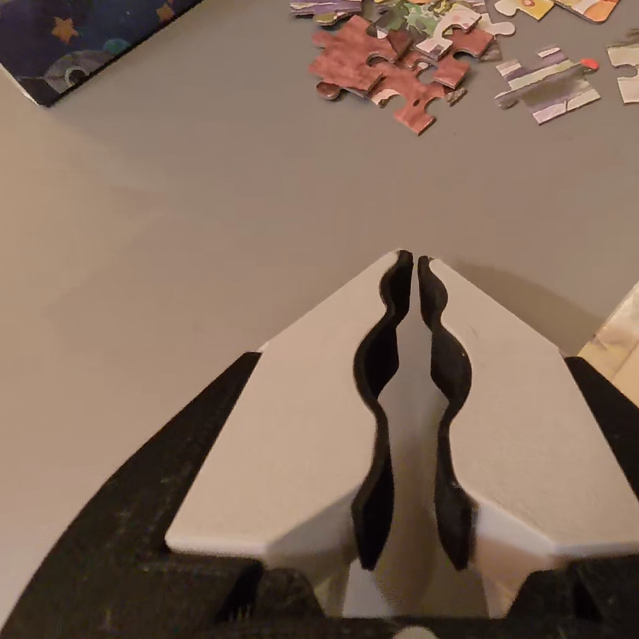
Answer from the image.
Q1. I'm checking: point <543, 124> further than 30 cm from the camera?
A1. No.

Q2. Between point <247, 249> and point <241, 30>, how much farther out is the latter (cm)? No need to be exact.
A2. 4

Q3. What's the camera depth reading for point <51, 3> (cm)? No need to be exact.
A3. 20

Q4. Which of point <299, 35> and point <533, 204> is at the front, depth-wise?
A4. point <533, 204>

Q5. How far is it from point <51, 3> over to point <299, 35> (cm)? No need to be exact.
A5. 9

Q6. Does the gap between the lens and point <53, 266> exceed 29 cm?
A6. No.

